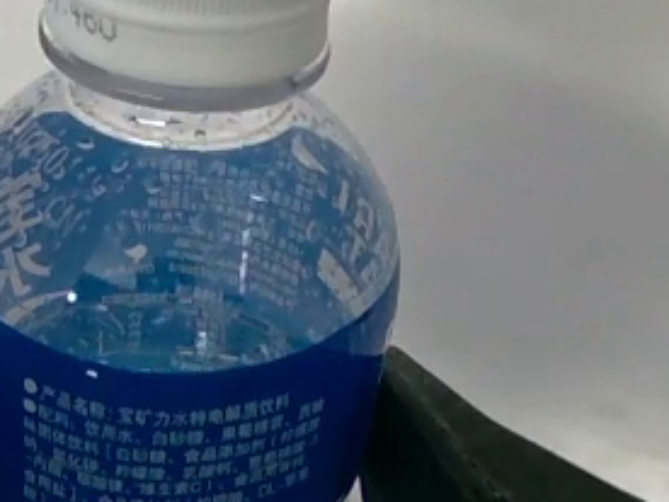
Pixel (250, 398) has a depth from the camera of 10.6 centimetres.
Pixel (88, 445) has a depth from the camera of 10.5 centimetres.
Pixel (662, 391) has a depth from the camera of 32.5 centimetres.
